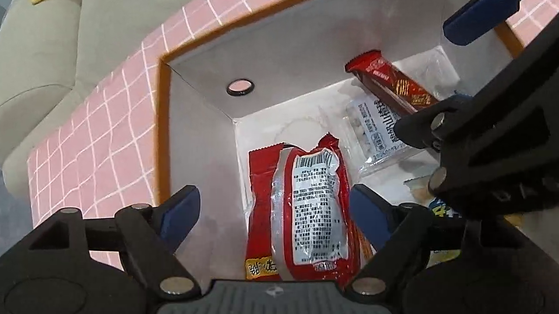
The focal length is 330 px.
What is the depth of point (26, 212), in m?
1.021
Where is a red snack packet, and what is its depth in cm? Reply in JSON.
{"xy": [395, 88], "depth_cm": 22.1}
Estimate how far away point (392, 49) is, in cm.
25.1
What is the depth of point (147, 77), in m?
0.383
